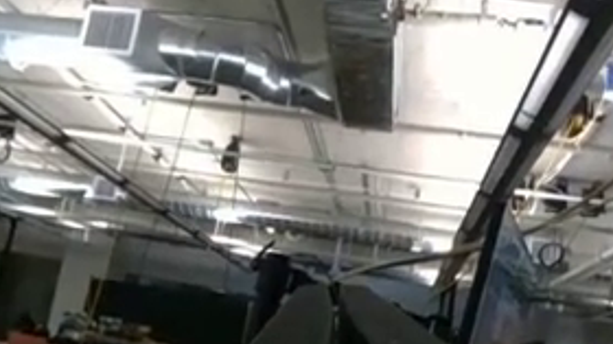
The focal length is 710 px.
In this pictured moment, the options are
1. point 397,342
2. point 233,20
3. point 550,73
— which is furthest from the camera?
point 233,20

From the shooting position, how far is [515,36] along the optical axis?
361.2cm

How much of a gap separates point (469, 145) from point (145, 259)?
257.8 centimetres

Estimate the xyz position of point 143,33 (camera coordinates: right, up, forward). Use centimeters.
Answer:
(-89.2, 74.9, 384.3)

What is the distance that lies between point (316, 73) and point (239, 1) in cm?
61.0

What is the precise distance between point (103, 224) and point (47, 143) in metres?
0.81

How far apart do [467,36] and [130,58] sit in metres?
1.79

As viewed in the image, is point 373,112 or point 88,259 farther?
point 88,259

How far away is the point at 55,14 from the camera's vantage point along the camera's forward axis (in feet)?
13.92

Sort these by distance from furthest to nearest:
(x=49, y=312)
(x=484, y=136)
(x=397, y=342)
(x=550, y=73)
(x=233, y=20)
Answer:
(x=49, y=312) → (x=484, y=136) → (x=233, y=20) → (x=550, y=73) → (x=397, y=342)

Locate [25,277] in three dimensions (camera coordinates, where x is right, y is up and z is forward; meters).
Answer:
(-2.167, -0.809, 5.326)

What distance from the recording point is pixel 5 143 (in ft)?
18.16

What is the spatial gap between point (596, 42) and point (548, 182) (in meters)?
2.90

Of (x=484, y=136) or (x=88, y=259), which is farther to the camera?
(x=88, y=259)

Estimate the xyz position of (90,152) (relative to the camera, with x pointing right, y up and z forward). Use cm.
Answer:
(-170.3, 15.4, 551.7)

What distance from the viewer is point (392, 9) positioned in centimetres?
315.2

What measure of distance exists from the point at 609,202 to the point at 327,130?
204.0 centimetres

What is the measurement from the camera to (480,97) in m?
4.24

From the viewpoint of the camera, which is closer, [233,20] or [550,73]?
[550,73]

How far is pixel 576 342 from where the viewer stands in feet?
17.74

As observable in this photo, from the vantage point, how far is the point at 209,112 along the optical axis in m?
5.21

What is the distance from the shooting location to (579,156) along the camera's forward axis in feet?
15.90

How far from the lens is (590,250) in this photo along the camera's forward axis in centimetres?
531.7
